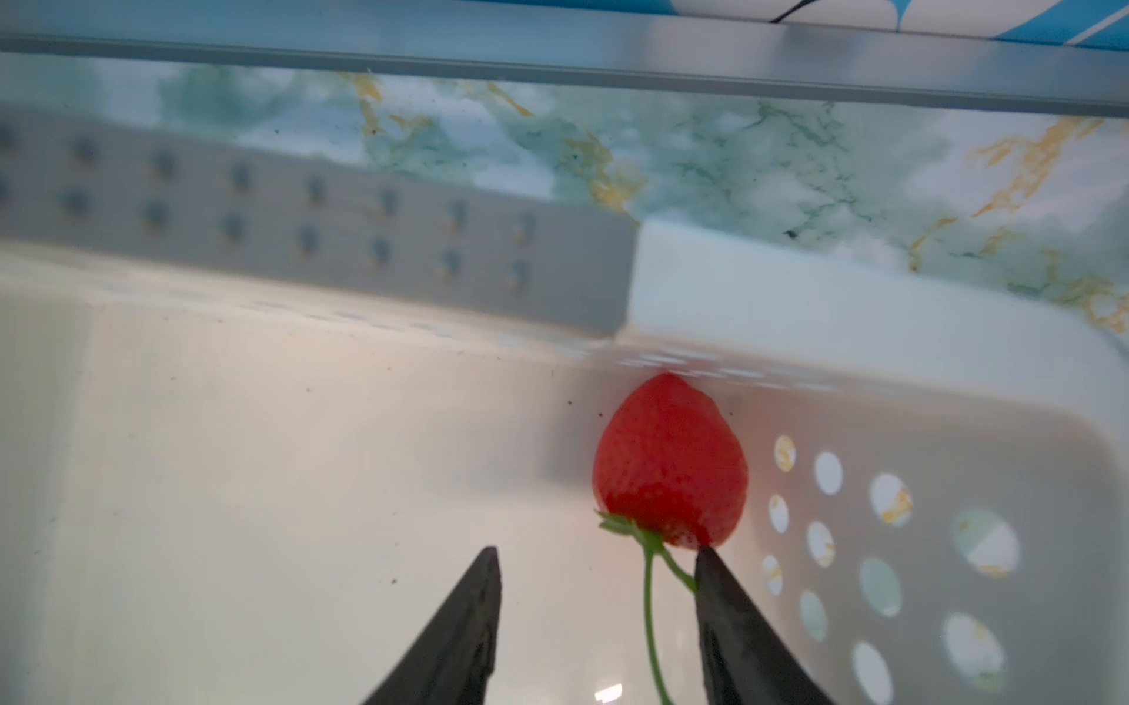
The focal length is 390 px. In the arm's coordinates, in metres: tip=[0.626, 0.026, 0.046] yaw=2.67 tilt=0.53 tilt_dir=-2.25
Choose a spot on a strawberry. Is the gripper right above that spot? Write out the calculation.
Strawberry: at (668, 453)
Going straight down, the gripper lands at: (577, 528)
Error right in the image ≈ 0.018 m
Error up in the image ≈ 0.026 m
Image right, in the arm's axes = (cos(yaw), sin(yaw)) = (cos(2.67), sin(2.67)) = (-0.891, 0.454)
Image up, in the arm's axes = (-sin(yaw), cos(yaw)) = (-0.454, -0.891)
Move = error right × image right + error up × image up = 0.018 × (-0.891, 0.454) + 0.026 × (-0.454, -0.891) = (-0.028, -0.015) m
New position = tip + move = (0.626, 0.026) + (-0.028, -0.015) = (0.598, 0.011) m
Distance to move = √((-0.028)² + (-0.015)²) = 0.032 m
Lined up (within 0.02 m)? 0.032 ≥ 0.02, so no
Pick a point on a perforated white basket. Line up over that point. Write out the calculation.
Perforated white basket: at (276, 442)
Going straight down, the gripper lands at: (577, 528)
Error right in the image ≈ -0.086 m
Error up in the image ≈ 0.026 m
Image right, in the arm's axes = (cos(yaw), sin(yaw)) = (cos(2.67), sin(2.67)) = (-0.891, 0.454)
Image up, in the arm's axes = (-sin(yaw), cos(yaw)) = (-0.454, -0.891)
Move = error right × image right + error up × image up = -0.086 × (-0.891, 0.454) + 0.026 × (-0.454, -0.891) = (0.065, -0.062) m
New position = tip + move = (0.626, 0.026) + (0.065, -0.062) = (0.691, -0.036) m
Distance to move = √(0.065² + (-0.062)²) = 0.090 m
Already lined up (within 0.02 m)? 0.090 ≥ 0.02, so no
